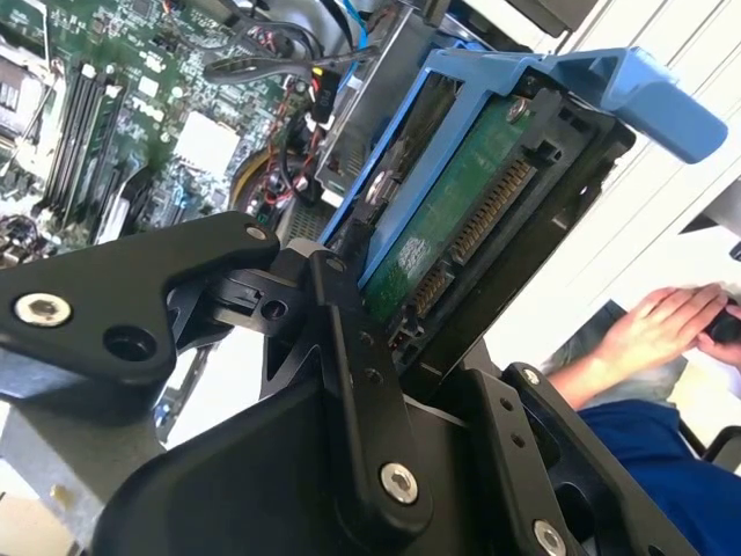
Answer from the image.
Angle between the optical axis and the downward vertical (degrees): 32
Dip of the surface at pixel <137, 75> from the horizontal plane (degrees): 3
